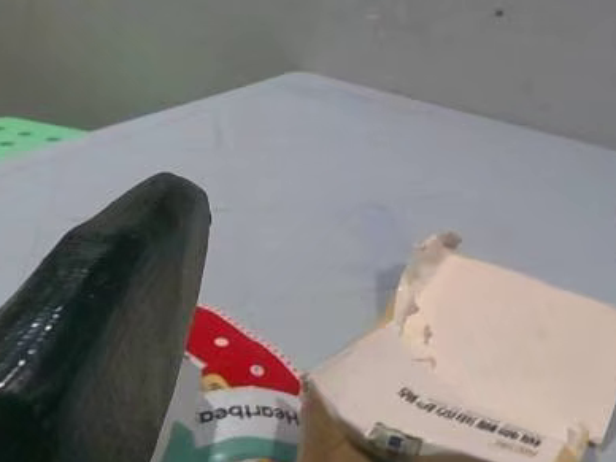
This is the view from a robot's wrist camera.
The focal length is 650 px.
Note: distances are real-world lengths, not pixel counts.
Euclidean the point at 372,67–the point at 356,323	55.9 cm
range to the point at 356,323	34.2 cm
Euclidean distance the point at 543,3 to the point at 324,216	50.9 cm
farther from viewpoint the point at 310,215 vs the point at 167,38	the point at 167,38
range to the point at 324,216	44.4 cm
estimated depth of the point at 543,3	76.7 cm
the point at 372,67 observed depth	83.1 cm
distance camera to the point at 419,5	79.7 cm
